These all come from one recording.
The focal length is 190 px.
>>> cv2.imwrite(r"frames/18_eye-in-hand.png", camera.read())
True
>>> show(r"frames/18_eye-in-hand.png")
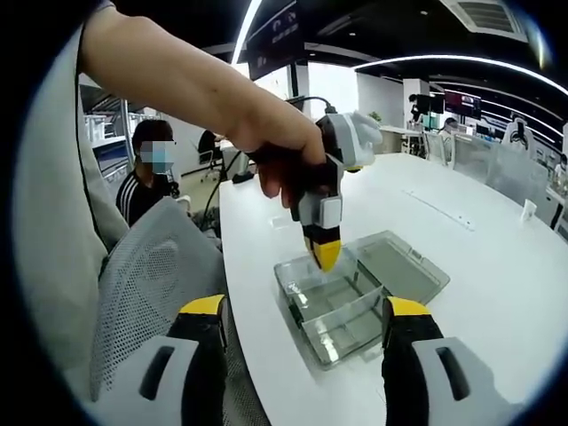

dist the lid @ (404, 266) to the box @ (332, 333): 17 centimetres.
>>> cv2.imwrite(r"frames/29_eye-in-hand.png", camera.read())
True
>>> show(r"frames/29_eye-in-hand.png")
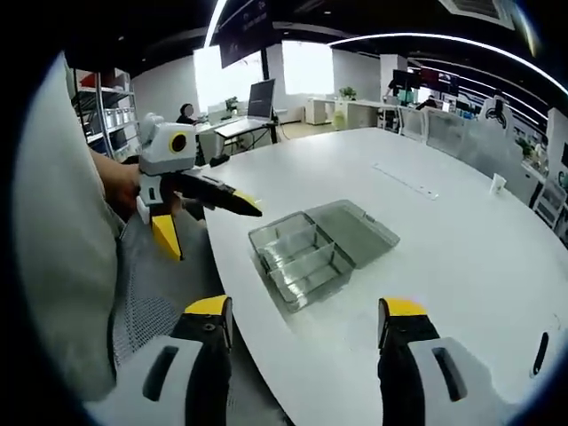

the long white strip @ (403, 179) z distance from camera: 55 centimetres.
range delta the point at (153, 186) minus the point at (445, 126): -92 centimetres.
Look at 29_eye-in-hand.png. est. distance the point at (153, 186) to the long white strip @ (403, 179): 65 centimetres.
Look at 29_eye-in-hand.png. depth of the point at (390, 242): 32 centimetres.
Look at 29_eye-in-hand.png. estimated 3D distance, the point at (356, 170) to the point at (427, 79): 269 centimetres.
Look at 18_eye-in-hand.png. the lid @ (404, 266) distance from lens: 28 centimetres.
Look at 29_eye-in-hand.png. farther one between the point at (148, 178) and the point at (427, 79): The point at (427, 79).
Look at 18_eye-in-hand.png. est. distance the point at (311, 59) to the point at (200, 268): 500 centimetres.
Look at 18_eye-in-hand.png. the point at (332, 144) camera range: 19 centimetres.
